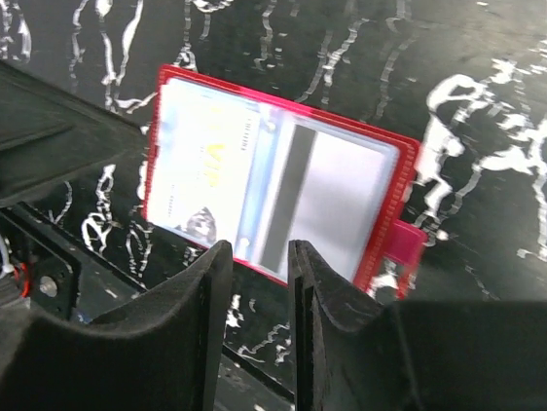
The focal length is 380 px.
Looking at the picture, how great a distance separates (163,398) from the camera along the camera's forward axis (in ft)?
0.200

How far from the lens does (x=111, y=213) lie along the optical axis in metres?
0.290

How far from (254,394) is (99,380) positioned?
26.0 cm

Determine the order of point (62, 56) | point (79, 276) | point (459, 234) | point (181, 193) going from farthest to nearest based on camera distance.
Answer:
point (79, 276) → point (62, 56) → point (181, 193) → point (459, 234)

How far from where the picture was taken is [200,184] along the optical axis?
230 mm

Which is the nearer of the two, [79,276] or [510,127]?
[510,127]

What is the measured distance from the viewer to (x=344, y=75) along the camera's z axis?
187mm

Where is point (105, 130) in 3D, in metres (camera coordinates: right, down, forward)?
(-0.080, -0.036, 0.184)

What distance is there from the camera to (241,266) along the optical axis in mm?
246

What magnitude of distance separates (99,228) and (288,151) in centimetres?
18.1

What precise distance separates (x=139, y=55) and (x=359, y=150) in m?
0.154

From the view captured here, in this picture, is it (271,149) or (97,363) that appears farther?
(271,149)

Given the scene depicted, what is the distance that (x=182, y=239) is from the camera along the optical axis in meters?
0.263

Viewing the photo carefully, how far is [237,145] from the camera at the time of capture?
8.40 inches

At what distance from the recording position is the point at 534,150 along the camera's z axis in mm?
160

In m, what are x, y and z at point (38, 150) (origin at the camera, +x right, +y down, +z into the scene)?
(-0.105, -0.025, 0.172)

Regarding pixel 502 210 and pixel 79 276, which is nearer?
pixel 502 210

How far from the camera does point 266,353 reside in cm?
25.7

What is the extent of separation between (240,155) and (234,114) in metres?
0.023

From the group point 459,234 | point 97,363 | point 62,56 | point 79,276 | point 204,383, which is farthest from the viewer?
point 79,276

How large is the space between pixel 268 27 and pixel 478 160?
0.123 m

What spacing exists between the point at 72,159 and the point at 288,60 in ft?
0.383

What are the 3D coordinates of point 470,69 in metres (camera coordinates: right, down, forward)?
(0.085, -0.059, 0.163)
